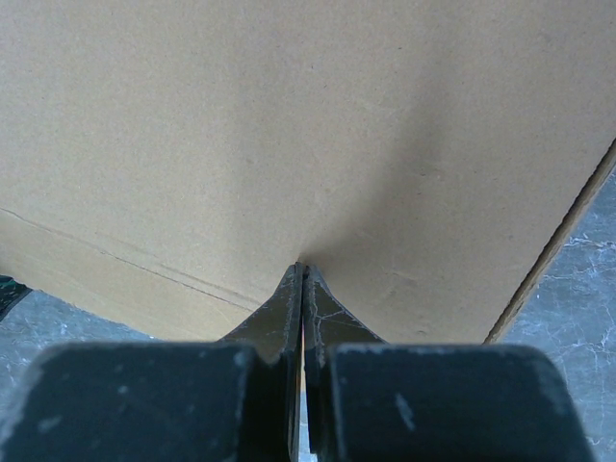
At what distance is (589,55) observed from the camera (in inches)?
4.12

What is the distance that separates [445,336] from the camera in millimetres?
163

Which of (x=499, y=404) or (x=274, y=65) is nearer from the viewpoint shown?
(x=499, y=404)

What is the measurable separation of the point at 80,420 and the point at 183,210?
0.486ft

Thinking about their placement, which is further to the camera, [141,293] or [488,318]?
[141,293]

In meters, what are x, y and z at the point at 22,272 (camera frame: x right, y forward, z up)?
(-0.179, 0.233, -0.025)

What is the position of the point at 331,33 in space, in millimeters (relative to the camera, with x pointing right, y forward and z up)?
(8, 120, 64)

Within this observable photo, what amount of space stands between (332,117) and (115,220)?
12.2 centimetres

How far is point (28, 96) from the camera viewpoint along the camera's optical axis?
0.167 m

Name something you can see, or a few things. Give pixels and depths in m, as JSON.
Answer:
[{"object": "box", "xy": [289, 125], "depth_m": 0.138}]

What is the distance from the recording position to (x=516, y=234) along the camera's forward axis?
5.24 inches

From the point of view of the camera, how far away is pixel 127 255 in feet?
0.644

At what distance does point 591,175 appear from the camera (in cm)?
11.8

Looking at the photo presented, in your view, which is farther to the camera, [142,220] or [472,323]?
[142,220]

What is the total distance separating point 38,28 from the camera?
0.150 metres

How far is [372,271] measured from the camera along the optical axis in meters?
0.158

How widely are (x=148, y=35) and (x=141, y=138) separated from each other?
0.135ft
